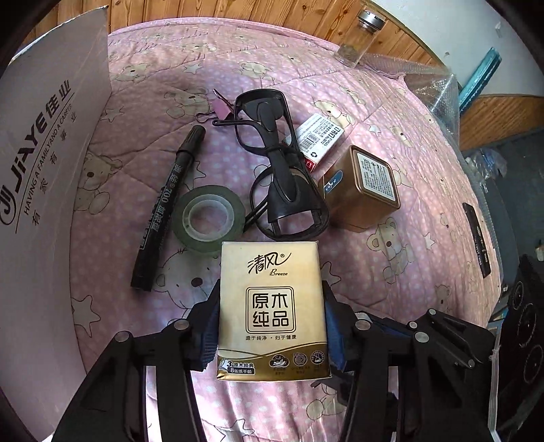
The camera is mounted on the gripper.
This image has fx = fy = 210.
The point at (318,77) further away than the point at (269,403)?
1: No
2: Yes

2

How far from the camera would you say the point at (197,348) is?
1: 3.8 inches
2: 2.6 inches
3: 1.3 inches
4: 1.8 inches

2

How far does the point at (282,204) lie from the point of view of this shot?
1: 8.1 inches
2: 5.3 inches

2

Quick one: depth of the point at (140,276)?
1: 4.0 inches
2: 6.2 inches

1

